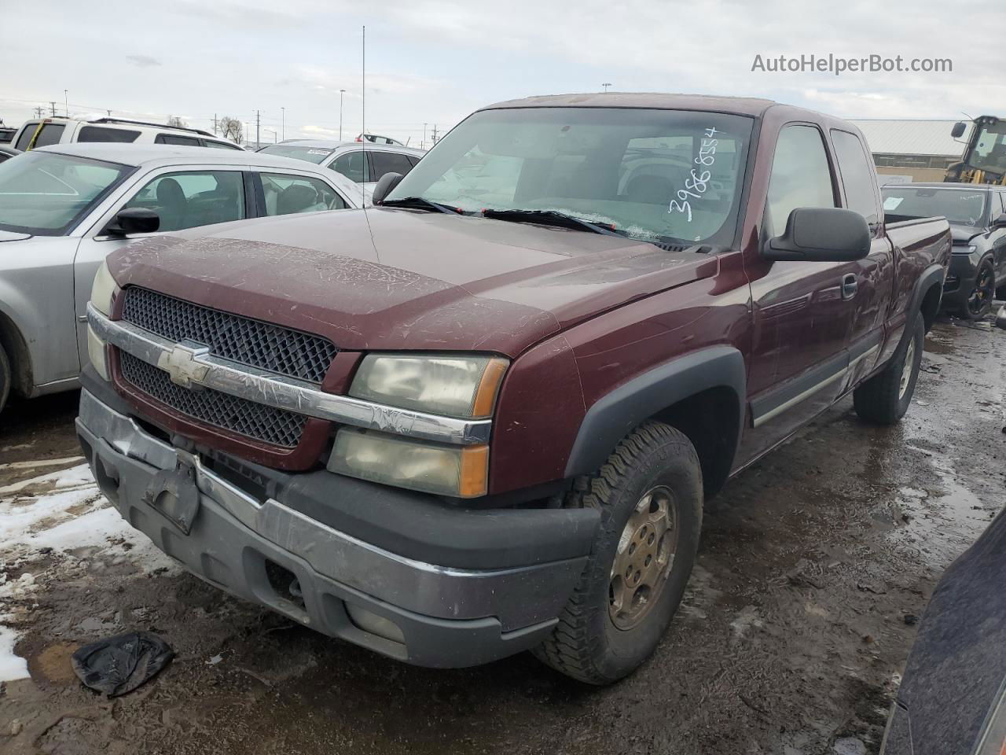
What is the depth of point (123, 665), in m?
2.436
